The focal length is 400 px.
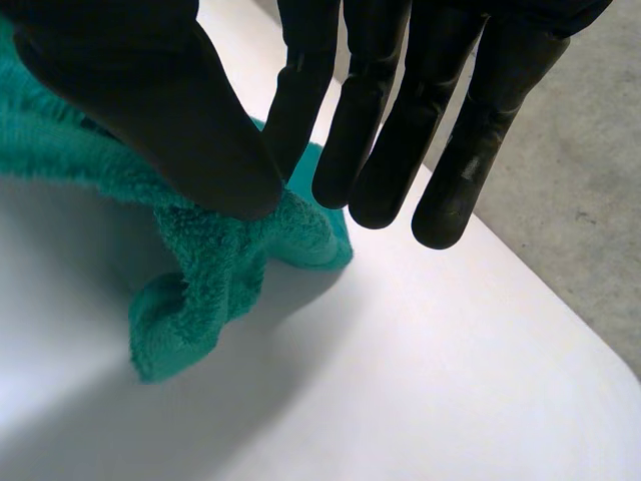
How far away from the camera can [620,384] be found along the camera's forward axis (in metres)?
0.528

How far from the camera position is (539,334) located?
19.12 inches

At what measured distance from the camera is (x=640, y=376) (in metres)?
0.580

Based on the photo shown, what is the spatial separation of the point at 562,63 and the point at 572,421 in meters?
0.442

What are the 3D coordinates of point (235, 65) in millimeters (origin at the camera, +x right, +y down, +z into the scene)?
(-104, -221, 505)

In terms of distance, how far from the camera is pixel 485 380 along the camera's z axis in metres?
0.380

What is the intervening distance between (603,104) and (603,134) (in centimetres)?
3.9

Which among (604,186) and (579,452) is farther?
(604,186)

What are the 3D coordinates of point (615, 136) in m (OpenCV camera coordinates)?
(0.392, -0.132, 0.513)

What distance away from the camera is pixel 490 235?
1.959ft

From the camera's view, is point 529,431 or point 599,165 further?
point 599,165

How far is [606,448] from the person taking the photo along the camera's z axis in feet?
1.379

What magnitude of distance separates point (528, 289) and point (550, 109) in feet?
0.825

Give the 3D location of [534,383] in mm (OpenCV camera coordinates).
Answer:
(231, 155, 416)

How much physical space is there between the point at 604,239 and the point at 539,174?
5.01 inches

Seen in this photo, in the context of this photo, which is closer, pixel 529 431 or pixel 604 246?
pixel 529 431

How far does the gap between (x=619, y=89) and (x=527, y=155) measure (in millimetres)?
128

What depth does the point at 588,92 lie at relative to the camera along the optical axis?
51.4 cm

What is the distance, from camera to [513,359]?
0.423 meters

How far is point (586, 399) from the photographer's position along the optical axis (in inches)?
17.96

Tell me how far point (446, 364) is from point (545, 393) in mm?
141
